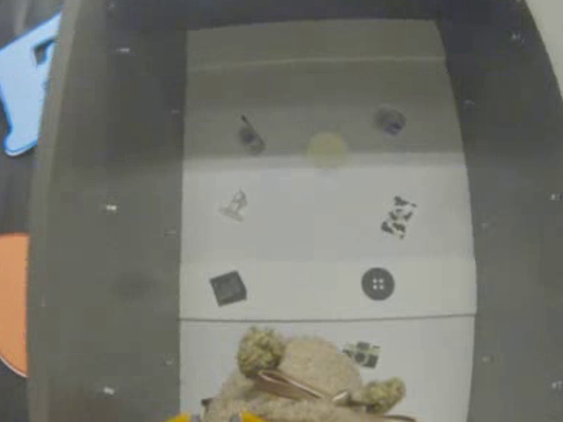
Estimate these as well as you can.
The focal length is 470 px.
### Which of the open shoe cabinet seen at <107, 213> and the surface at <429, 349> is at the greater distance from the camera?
the surface at <429, 349>

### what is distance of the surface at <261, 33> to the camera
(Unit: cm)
60.7 centimetres

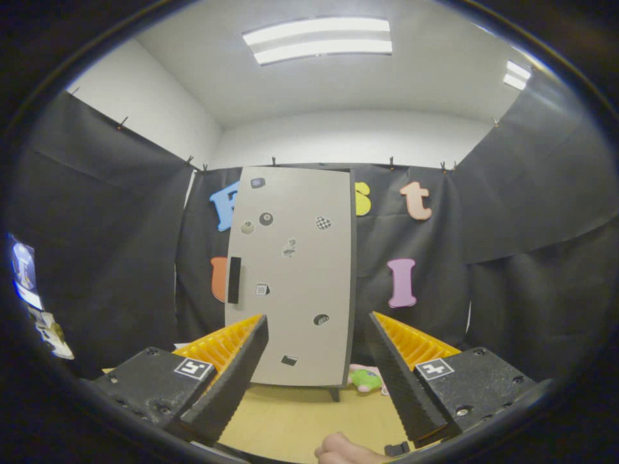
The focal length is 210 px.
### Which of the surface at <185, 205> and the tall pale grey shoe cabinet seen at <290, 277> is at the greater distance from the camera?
the surface at <185, 205>

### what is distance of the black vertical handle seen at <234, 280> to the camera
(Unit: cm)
61.4 centimetres

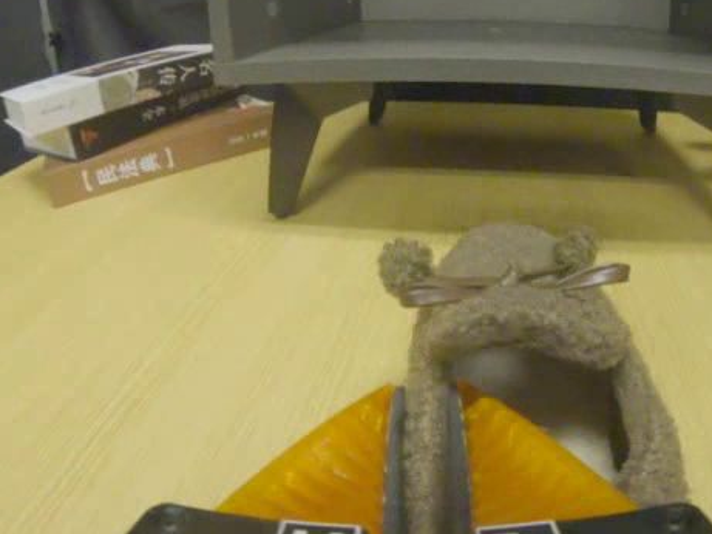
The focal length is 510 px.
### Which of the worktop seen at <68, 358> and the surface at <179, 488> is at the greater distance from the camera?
the worktop seen at <68, 358>

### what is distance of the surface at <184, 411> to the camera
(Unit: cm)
20.3 centimetres

